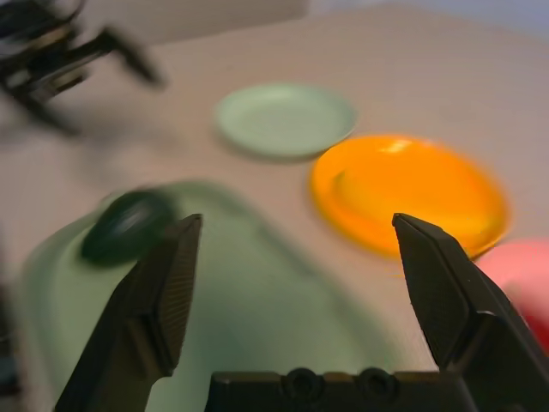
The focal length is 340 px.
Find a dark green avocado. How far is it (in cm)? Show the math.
Pixel: (134, 222)
Edges: (93, 263), (162, 195)
Size in pixels = √((162 − 93)² + (263 − 195)²) = 97 px
Actual size ≈ 8.3 cm
Depth = focal length × actual size / size in pixels = 340 × 8.3 / 97 = 29.1 cm
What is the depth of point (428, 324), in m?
0.097
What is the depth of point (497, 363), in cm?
7.5
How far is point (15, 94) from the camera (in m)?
0.268
